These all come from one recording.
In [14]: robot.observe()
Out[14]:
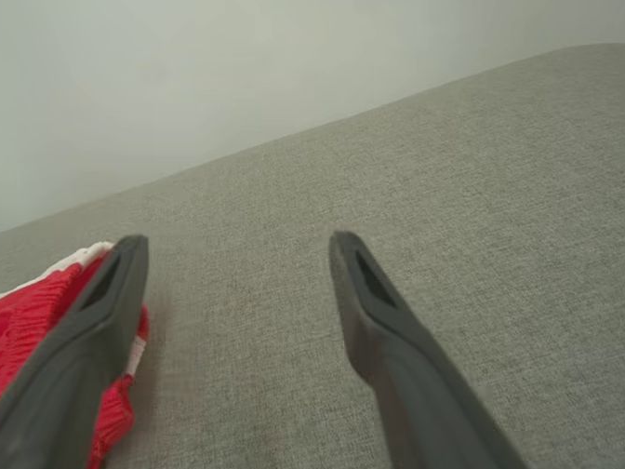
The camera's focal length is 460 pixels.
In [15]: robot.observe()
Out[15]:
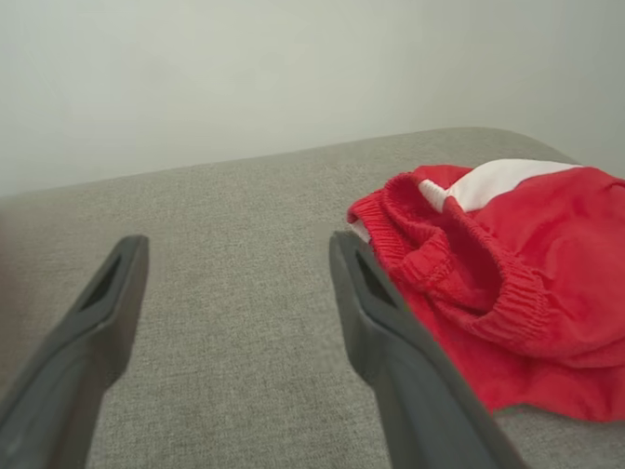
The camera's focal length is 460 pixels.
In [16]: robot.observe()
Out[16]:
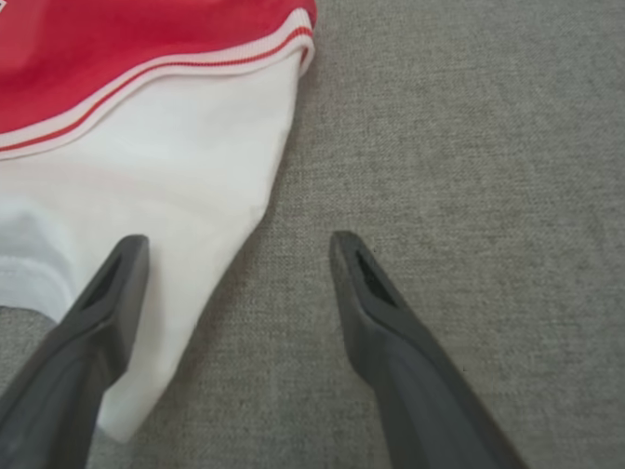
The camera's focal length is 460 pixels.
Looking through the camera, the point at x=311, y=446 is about 4 in away.
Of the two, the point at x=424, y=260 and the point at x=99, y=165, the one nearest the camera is the point at x=424, y=260.
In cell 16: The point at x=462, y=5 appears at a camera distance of 7 in.
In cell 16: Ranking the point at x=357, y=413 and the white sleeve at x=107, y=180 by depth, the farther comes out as the white sleeve at x=107, y=180.
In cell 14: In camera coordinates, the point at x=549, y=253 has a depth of 8 in.
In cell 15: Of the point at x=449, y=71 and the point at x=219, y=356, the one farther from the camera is the point at x=449, y=71.
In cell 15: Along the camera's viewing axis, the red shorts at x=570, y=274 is 8 in out.
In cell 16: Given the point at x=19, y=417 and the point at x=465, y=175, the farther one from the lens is the point at x=465, y=175.
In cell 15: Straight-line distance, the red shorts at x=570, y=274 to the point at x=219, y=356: 6 in.
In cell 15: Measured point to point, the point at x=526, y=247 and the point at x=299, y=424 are 5 in apart.
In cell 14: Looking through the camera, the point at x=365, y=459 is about 6 in away.
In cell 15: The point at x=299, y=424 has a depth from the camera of 7 in.
